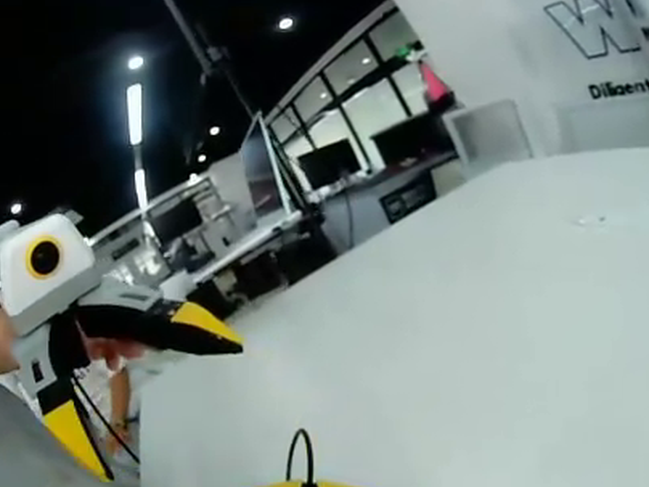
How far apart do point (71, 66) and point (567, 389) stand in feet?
9.100

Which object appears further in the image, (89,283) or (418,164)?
(418,164)

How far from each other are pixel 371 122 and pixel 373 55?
2.305 feet

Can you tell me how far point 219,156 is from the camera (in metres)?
4.570

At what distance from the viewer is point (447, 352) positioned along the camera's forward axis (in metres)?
0.250

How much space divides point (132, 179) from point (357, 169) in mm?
2951

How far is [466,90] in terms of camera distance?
1896mm

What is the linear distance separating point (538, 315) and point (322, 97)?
3683mm

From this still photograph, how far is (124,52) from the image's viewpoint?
1884 millimetres

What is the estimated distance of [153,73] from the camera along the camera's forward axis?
2.306 m

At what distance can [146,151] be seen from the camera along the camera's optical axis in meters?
3.439

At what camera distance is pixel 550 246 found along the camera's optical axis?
339 millimetres

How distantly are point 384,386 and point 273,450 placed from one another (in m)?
0.100

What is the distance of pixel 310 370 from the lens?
0.314 meters

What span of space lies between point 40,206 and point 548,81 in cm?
457.8

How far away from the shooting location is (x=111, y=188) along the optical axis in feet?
11.873

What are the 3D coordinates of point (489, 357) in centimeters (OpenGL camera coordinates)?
(12.4, -7.9, -22.1)

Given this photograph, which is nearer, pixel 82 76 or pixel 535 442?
pixel 535 442

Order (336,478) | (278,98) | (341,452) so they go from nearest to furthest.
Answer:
(336,478) → (341,452) → (278,98)

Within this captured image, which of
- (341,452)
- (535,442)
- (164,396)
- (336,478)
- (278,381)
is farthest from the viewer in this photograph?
(164,396)

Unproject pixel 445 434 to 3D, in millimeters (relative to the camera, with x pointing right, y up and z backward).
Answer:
(76, -112, -172)

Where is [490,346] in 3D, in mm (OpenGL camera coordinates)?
(130, -74, -233)

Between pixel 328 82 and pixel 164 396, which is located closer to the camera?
pixel 164 396
